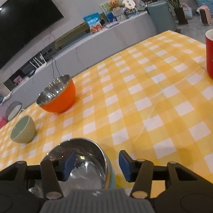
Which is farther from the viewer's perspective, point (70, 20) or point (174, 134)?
point (70, 20)

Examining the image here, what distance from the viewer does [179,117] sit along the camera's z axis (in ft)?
0.720

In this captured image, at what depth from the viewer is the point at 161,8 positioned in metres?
1.102

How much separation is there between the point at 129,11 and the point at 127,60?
4.433ft

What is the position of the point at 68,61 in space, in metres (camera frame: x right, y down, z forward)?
(-0.413, -0.510, 1.556)

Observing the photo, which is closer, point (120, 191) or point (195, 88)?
point (120, 191)

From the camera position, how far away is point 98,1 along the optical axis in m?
1.383

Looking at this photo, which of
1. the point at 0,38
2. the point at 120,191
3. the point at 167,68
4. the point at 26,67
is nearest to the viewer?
the point at 120,191

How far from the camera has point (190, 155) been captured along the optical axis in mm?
168

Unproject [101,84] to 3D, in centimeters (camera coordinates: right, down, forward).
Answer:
(-1.3, -6.2, 40.7)

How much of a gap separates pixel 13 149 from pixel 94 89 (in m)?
0.336

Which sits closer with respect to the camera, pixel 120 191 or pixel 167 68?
pixel 120 191

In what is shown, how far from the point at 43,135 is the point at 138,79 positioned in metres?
0.286

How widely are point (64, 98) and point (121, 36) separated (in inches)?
53.42

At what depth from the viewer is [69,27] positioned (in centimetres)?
153.8

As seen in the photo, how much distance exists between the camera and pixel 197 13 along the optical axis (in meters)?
1.440

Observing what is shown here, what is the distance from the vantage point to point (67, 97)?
36.7 cm

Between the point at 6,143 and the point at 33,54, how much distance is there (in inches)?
60.74

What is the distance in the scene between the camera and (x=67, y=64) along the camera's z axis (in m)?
1.576

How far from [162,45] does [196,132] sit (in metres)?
0.323

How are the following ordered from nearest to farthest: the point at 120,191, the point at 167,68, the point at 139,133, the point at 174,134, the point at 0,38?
the point at 120,191, the point at 174,134, the point at 139,133, the point at 167,68, the point at 0,38

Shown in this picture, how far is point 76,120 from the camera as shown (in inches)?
13.63

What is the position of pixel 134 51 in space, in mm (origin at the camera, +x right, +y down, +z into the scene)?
(97, -186, 468)
